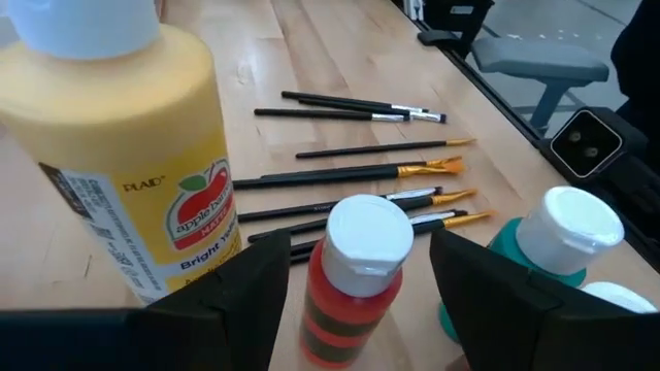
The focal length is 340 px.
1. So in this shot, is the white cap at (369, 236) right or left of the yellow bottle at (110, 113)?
right
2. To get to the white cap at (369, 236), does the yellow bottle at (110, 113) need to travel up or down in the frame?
down
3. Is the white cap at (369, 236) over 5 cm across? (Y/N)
N
